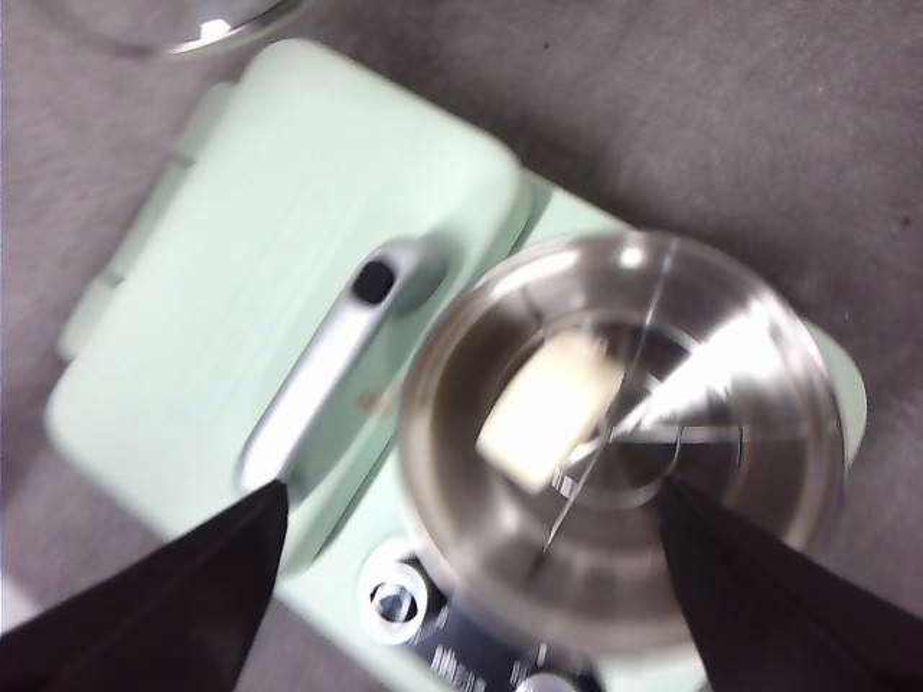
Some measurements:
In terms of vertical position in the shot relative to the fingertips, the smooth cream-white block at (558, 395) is further up.
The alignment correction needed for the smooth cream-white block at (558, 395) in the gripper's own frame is 32 mm to the right and 35 mm down.
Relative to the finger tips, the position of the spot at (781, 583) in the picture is lower.
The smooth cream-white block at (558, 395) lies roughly 127 mm from the fingertips.
